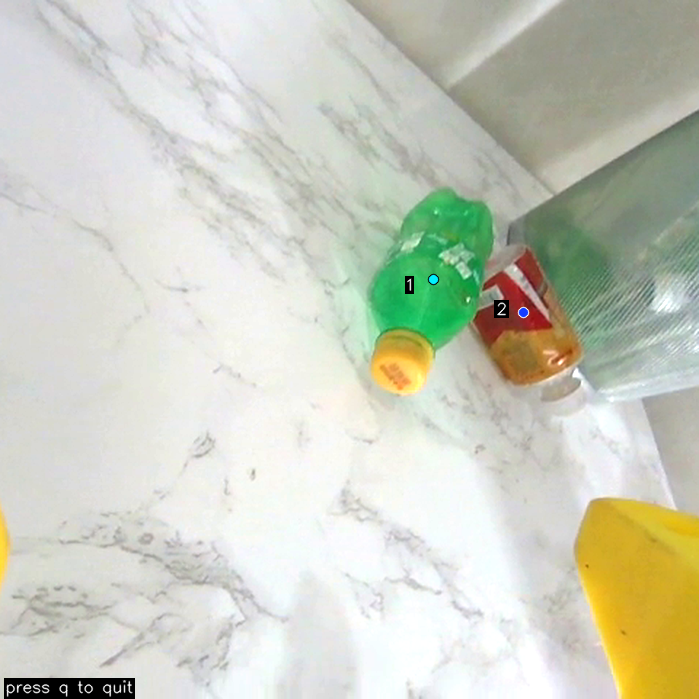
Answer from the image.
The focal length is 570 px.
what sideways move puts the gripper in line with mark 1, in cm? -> Right by 7.7 centimetres
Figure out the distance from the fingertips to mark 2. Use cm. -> 35.4 centimetres
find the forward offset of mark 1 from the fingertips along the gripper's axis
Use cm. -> 22.6 centimetres
